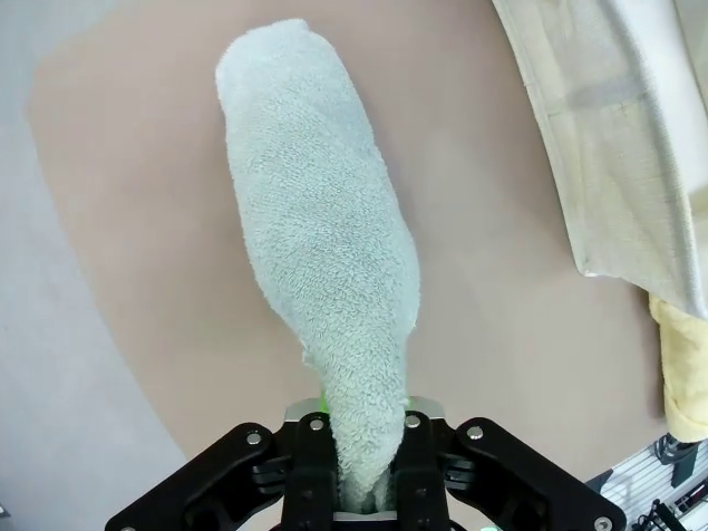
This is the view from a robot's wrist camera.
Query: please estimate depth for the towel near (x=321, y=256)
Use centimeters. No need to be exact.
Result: Around 14 centimeters.
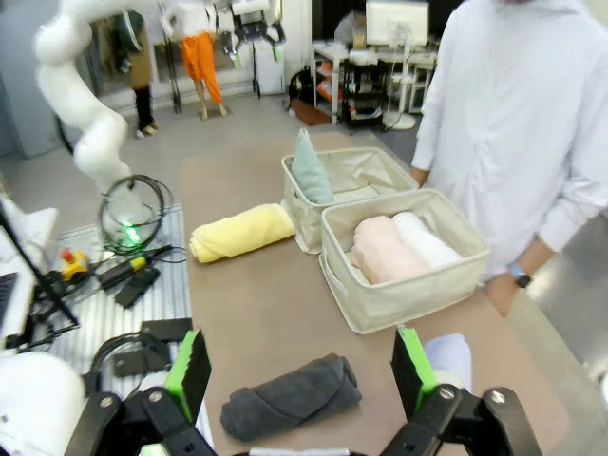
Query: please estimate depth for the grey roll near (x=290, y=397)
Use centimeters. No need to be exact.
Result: Around 46 centimeters.
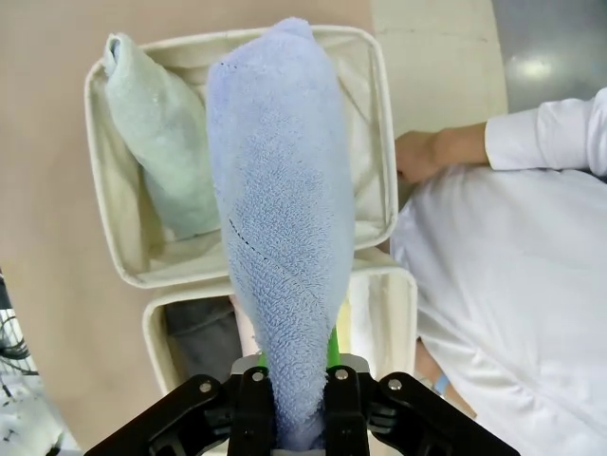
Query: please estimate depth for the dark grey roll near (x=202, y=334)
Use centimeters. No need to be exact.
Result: Around 36 centimeters.
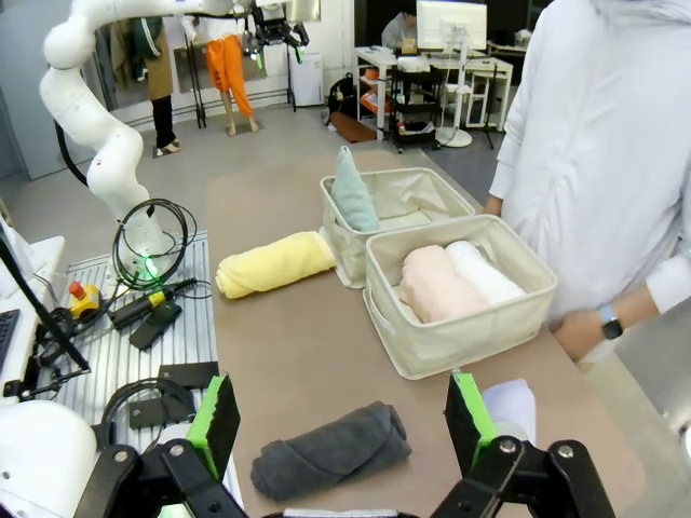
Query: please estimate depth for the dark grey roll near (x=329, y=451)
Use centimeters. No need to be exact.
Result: Around 46 centimeters.
